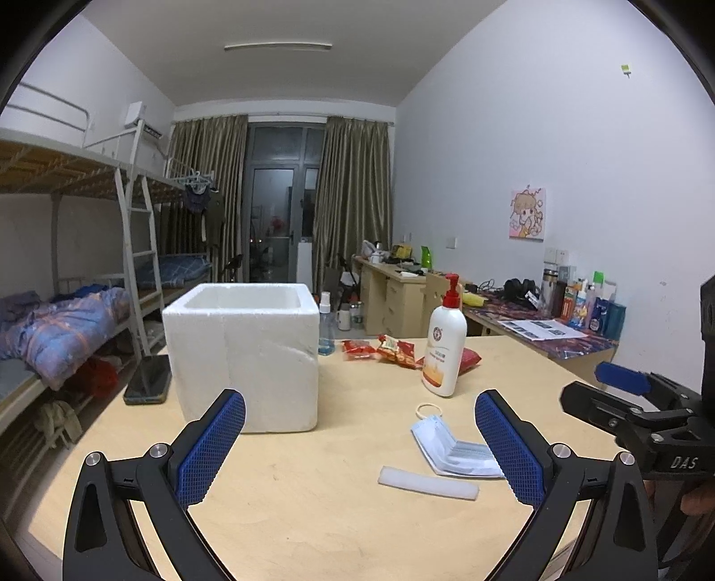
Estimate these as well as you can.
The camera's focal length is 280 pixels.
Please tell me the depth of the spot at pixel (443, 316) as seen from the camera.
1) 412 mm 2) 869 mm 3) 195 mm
1) 412 mm
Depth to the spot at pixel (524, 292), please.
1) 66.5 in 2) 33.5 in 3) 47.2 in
3) 47.2 in
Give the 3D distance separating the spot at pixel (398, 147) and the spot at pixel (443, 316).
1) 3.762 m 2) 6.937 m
1) 3.762 m
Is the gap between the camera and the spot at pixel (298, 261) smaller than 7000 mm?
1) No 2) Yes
2) Yes
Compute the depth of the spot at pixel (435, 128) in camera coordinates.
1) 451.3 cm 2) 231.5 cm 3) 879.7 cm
2) 231.5 cm
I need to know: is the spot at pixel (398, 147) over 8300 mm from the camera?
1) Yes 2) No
2) No
